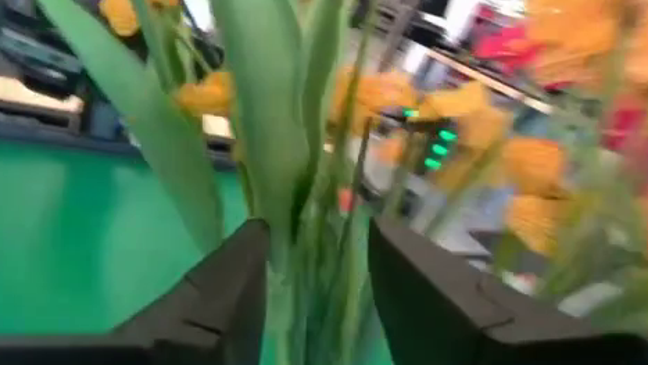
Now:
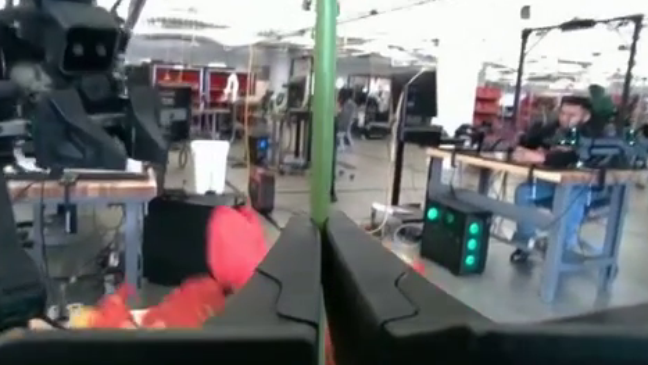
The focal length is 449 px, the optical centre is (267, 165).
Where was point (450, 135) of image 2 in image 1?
[451, 42]
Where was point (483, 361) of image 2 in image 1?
on the gripper
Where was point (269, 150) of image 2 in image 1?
hidden
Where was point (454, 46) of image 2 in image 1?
out of view
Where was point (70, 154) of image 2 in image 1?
moved
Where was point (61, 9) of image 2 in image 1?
out of view
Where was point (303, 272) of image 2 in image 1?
on the gripper
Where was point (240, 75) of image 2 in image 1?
out of view
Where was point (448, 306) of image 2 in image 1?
on the gripper
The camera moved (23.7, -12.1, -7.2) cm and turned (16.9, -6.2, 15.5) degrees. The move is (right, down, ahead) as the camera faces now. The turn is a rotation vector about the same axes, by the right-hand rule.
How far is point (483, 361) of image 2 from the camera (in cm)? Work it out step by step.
Same point in image 1: it moves with the camera, so can't triangulate
Estimated depth ≈ 3.8 cm
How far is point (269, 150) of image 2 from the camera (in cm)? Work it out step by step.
Same point in image 1: hidden, so can't triangulate
Estimated depth ≈ 526.9 cm
